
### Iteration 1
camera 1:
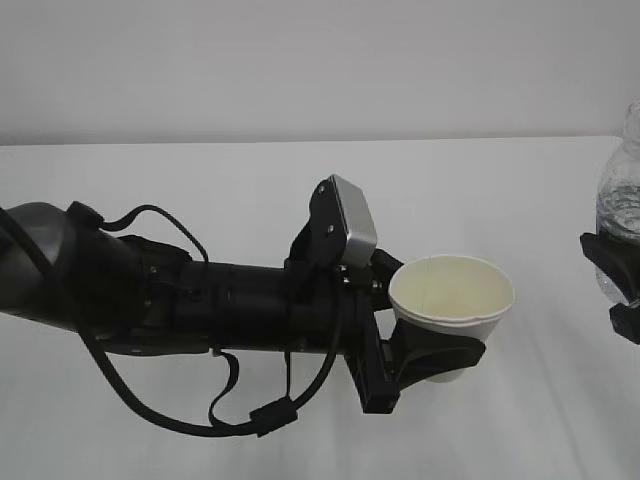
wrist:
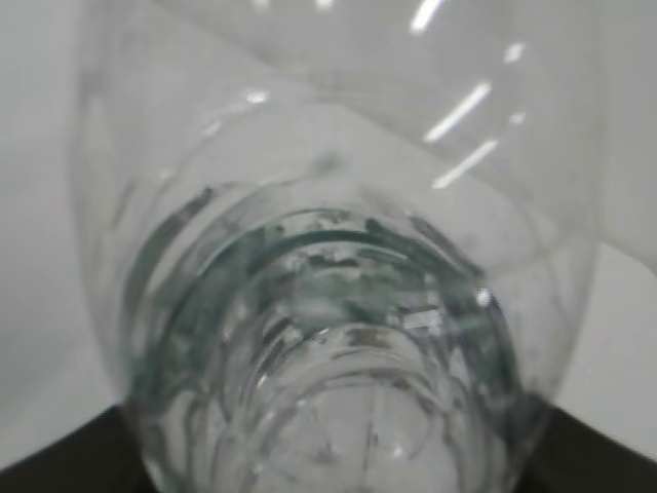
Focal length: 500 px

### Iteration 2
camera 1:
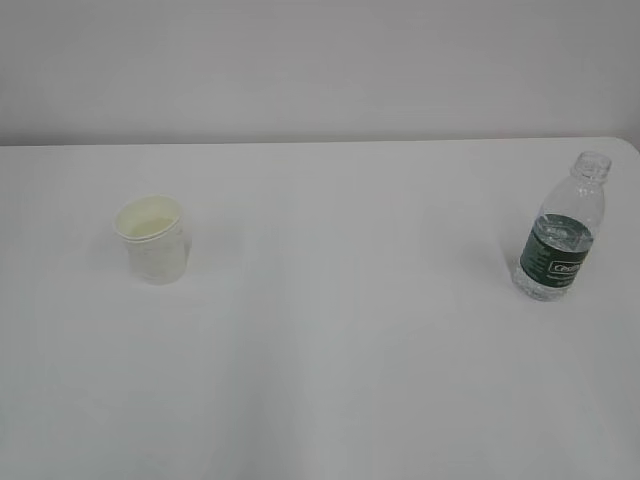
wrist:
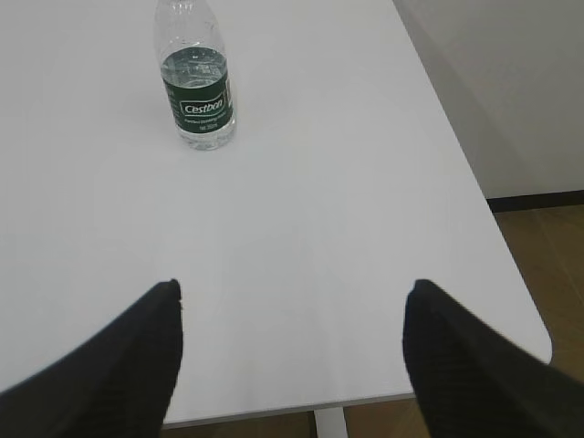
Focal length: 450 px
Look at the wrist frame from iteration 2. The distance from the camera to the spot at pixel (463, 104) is 0.907 m.
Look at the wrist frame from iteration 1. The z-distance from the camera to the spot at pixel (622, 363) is 0.409 m.
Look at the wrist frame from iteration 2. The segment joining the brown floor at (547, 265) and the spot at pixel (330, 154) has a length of 1.093 m.
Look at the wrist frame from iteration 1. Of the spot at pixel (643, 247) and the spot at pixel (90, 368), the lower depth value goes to the spot at pixel (90, 368).
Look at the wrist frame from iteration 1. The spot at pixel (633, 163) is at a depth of 0.454 m.
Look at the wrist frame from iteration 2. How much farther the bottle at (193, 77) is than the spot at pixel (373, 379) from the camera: 0.064 m.
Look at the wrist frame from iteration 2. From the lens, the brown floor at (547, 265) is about 1.267 m away.
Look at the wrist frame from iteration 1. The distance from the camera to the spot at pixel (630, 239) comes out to 0.502 m.
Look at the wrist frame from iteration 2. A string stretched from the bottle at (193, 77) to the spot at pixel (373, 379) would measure 0.272 m.
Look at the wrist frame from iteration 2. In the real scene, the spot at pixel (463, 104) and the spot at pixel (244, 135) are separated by 0.612 m, point to point.
